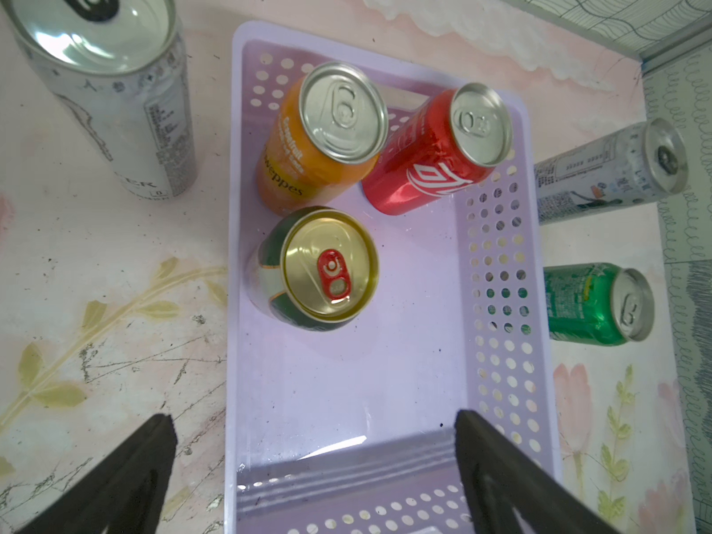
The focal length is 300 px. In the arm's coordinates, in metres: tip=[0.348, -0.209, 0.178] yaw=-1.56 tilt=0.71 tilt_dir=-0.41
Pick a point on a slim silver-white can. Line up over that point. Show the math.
Slim silver-white can: at (104, 50)
Spot straight below the gripper: (250, 360)
Offset right in the picture ≈ -0.072 m
Offset up in the picture ≈ 0.119 m
Picture right, in the arm's axes = (cos(yaw), sin(yaw)) = (cos(-1.56), sin(-1.56)) = (0.011, -1.000)
Picture up, in the arm's axes = (-sin(yaw), cos(yaw)) = (1.000, 0.011)
Move = offset right × picture right + offset up × picture up = -0.072 × (0.011, -1.000) + 0.119 × (1.000, 0.011) = (0.118, 0.073) m
Goal = tip + move = (0.348, -0.209) + (0.118, 0.073) = (0.466, -0.136) m
Distance to move = √(0.118² + 0.073²) = 0.139 m
Lined up before moving (within 0.02 m)? 0.139 ≥ 0.02, so no
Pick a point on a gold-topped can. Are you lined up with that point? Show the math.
Gold-topped can: at (312, 271)
Spot straight below the gripper: (250, 360)
Offset right in the picture ≈ 0.015 m
Offset up in the picture ≈ 0.054 m
Picture right, in the arm's axes = (cos(yaw), sin(yaw)) = (cos(-1.56), sin(-1.56)) = (0.011, -1.000)
Picture up, in the arm's axes = (-sin(yaw), cos(yaw)) = (1.000, 0.011)
Move = offset right × picture right + offset up × picture up = 0.015 × (0.011, -1.000) + 0.054 × (1.000, 0.011) = (0.054, -0.014) m
Goal = tip + move = (0.348, -0.209) + (0.054, -0.014) = (0.402, -0.223) m
Distance to move = √(0.054² + (-0.014)²) = 0.056 m
Lined up (within 0.02 m)? 0.056 ≥ 0.02, so no
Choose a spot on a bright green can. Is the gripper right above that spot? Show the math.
Bright green can: at (600, 299)
Spot straight below the gripper: (250, 360)
Offset right in the picture ≈ 0.255 m
Offset up in the picture ≈ 0.044 m
Picture right, in the arm's axes = (cos(yaw), sin(yaw)) = (cos(-1.56), sin(-1.56)) = (0.011, -1.000)
Picture up, in the arm's axes = (-sin(yaw), cos(yaw)) = (1.000, 0.011)
Move = offset right × picture right + offset up × picture up = 0.255 × (0.011, -1.000) + 0.044 × (1.000, 0.011) = (0.047, -0.255) m
Goal = tip + move = (0.348, -0.209) + (0.047, -0.255) = (0.395, -0.464) m
Distance to move = √(0.047² + (-0.255)²) = 0.259 m
Lined up (within 0.02 m)? 0.259 ≥ 0.02, so no
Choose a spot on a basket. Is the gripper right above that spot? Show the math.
Basket: at (445, 347)
Spot straight below the gripper: (250, 360)
Offset right in the picture ≈ 0.199 m
Offset up in the picture ≈ 0.002 m
Picture right, in the arm's axes = (cos(yaw), sin(yaw)) = (cos(-1.56), sin(-1.56)) = (0.011, -1.000)
Picture up, in the arm's axes = (-sin(yaw), cos(yaw)) = (1.000, 0.011)
Move = offset right × picture right + offset up × picture up = 0.199 × (0.011, -1.000) + 0.002 × (1.000, 0.011) = (0.004, -0.199) m
Goal = tip + move = (0.348, -0.209) + (0.004, -0.199) = (0.352, -0.408) m
Distance to move = √(0.004² + (-0.199)²) = 0.199 m
Lined up (within 0.02 m)? 0.199 ≥ 0.02, so no
